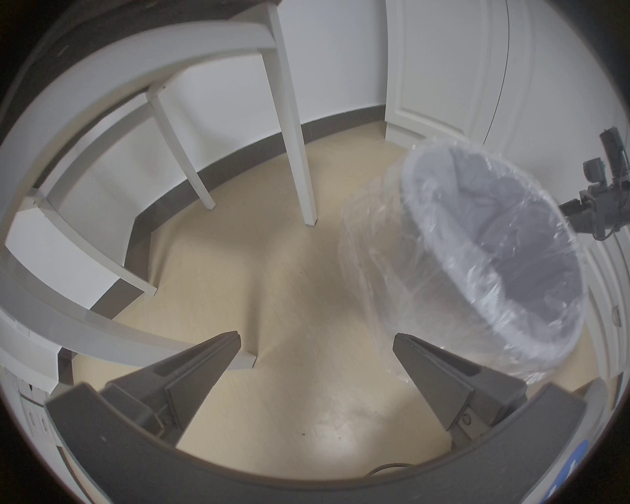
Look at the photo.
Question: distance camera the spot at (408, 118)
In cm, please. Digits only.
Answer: 48.1

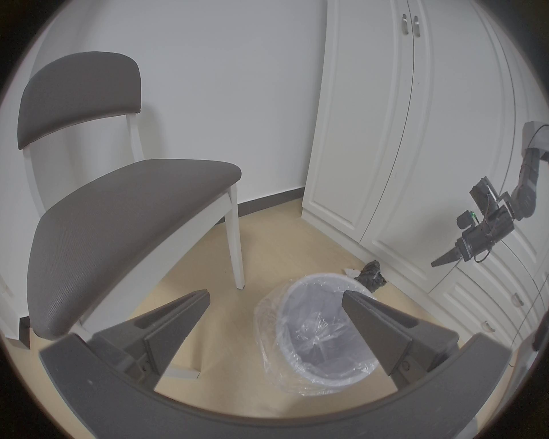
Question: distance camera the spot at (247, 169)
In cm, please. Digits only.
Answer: 76.9

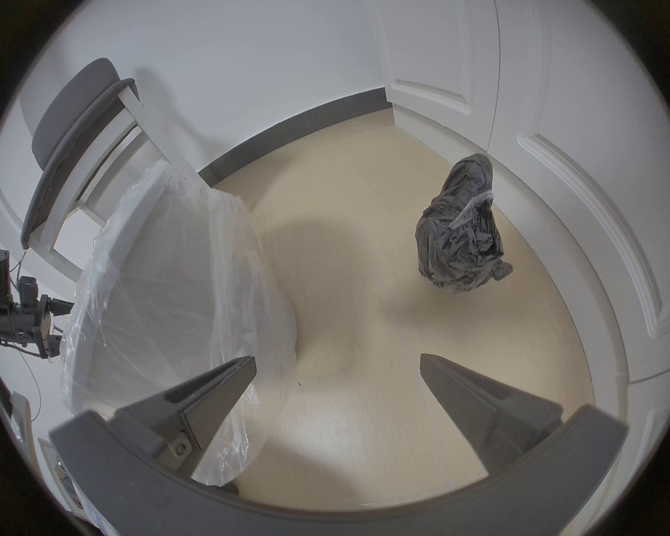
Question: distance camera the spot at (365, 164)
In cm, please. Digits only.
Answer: 41.7

